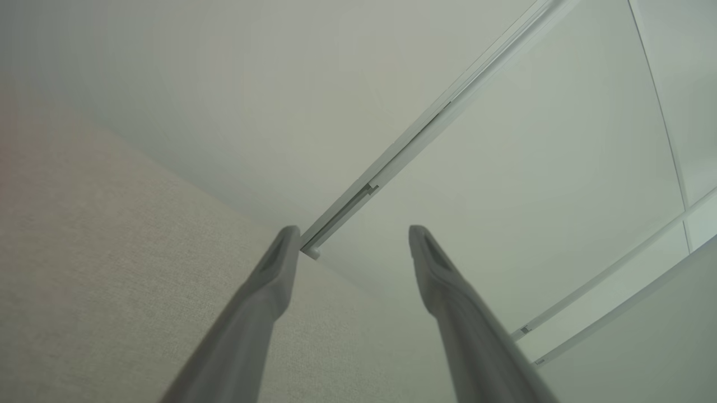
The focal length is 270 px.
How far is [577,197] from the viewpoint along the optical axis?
88.9 centimetres

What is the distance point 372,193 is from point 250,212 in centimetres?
32.8

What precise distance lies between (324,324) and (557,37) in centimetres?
81.3

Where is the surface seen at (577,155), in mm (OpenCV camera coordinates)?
(658, -178, 809)

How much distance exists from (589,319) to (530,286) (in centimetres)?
36.5

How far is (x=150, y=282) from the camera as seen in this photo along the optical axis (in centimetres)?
23.1

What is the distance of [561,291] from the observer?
1.118 metres

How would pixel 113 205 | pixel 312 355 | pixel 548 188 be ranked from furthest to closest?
pixel 548 188, pixel 312 355, pixel 113 205

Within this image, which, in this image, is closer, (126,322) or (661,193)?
(126,322)

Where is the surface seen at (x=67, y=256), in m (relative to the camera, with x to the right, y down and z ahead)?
(-0.220, 0.031, 0.196)

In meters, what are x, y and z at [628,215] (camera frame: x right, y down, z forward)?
(0.985, 0.001, 0.968)

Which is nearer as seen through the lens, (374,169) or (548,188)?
(374,169)

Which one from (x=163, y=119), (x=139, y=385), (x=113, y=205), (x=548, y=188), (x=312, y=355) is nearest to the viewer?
(x=139, y=385)

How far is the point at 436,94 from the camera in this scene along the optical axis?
0.662 meters

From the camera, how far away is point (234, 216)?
1.346 feet

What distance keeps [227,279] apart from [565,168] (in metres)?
0.961

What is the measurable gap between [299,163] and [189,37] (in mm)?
325

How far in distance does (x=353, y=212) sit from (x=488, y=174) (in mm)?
408

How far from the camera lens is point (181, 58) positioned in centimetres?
52.3

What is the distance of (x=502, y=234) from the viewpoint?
91.5 cm

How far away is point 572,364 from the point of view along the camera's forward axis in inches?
44.54

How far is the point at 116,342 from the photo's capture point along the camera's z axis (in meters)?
0.182

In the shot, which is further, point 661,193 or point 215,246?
point 661,193
